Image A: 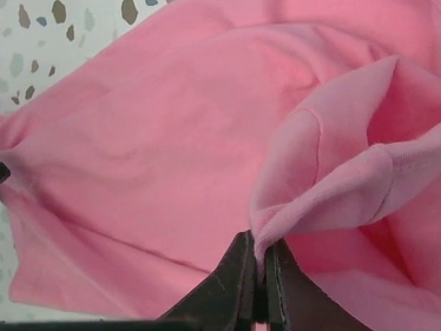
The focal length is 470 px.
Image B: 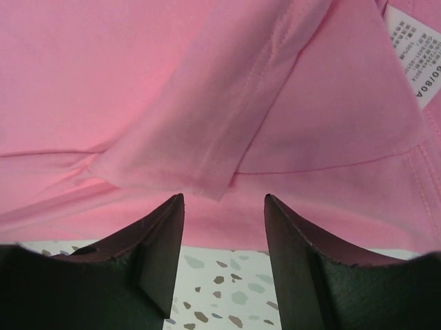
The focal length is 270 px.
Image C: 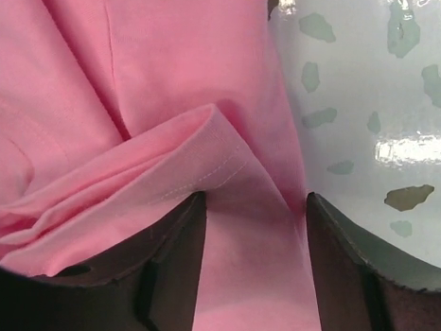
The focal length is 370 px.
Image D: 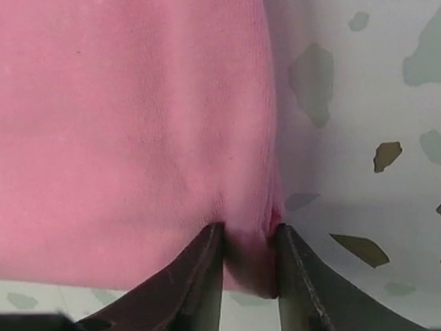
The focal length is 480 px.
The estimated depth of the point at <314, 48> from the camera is 125 millimetres.
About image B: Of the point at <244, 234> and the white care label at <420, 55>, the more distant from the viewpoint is the point at <244, 234>.
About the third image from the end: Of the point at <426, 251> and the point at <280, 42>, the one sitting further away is the point at <426, 251>.
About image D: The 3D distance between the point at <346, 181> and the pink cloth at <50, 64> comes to 95 millimetres.
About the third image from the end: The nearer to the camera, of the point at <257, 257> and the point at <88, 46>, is the point at <88, 46>.
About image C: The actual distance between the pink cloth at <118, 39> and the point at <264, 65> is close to 58 millimetres.
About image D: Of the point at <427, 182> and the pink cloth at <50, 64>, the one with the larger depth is the pink cloth at <50, 64>.
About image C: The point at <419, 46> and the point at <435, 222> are 74 millimetres apart.
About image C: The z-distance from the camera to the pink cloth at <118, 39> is 145 millimetres.
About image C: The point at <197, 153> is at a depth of 139 millimetres.
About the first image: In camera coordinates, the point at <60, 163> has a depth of 376 millimetres.
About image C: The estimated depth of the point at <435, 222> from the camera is 149 millimetres.
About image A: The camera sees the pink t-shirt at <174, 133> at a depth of 329 millimetres.
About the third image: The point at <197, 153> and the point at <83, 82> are 55 millimetres apart.
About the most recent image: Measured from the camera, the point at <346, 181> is 135 millimetres away.
